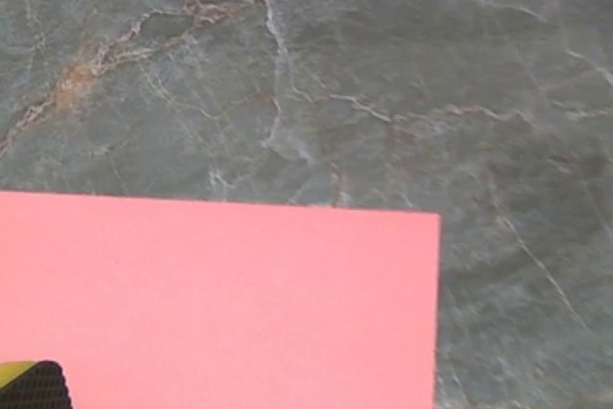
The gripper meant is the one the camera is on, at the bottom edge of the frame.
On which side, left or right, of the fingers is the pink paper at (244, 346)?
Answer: left
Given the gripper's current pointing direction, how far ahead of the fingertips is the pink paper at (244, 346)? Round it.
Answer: 0.06m
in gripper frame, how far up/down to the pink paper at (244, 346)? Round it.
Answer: 0.05m down
